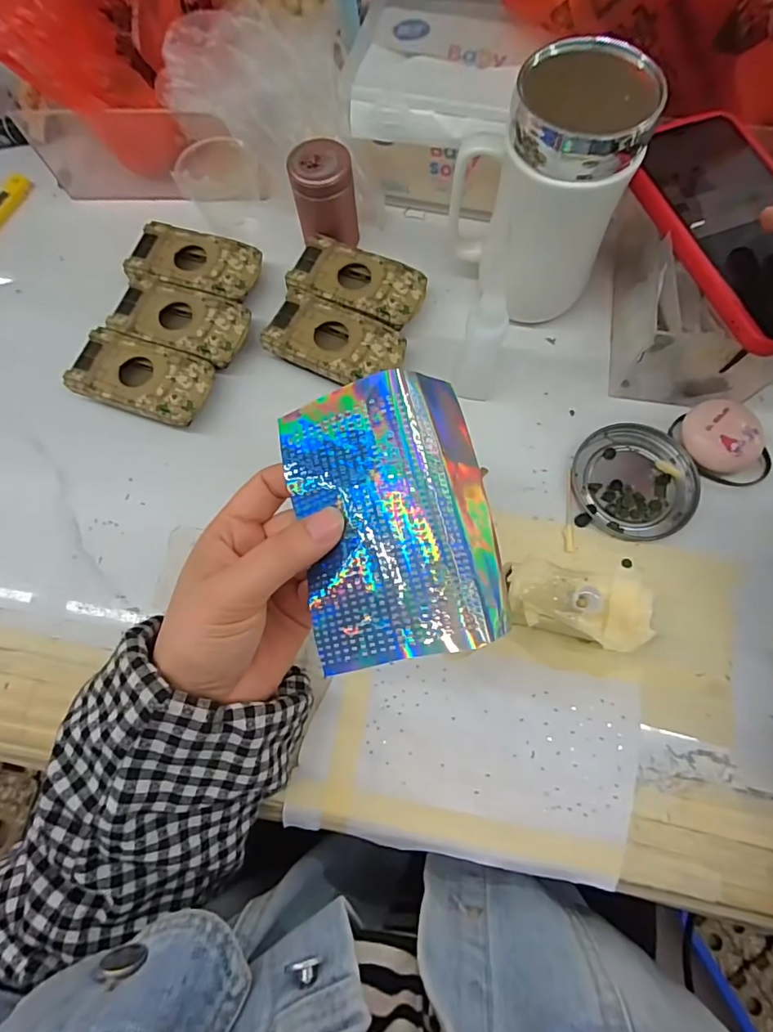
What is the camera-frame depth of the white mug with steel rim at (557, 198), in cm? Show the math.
Opposite edges: (632, 45), (508, 319)
True size across the view ≈ 19.1 cm
Apparent size = √((632 − 508)² + (319 − 45)²) = 301 px
Focal length ≈ 500 px
Distance = focal length × true size / apparent size = 500 × 19.1 / 301 = 31.7 cm
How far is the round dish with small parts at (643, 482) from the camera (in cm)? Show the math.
Opposite edges: (570, 482), (700, 482)
True size across the view ≈ 8.6 cm
Apparent size = 700 − 570 = 130 px
Distance = focal length × true size / apparent size = 500 × 8.6 / 130 = 33.1 cm
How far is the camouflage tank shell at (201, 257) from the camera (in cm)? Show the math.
Opposite edges: (133, 250), (259, 273)
True size across the view ≈ 9.9 cm
Apparent size = √((259 − 133)² + (273 − 250)²) = 128 px
Distance = focal length × true size / apparent size = 500 × 9.9 / 128 = 38.7 cm
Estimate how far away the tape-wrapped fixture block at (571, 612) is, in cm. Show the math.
Opposite edges: (508, 594), (652, 616)
True size across the view ≈ 8.5 cm
Apparent size = √((652 − 508)² + (616 − 594)²) = 146 px
Distance = focal length × true size / apparent size = 500 × 8.5 / 146 = 29.1 cm
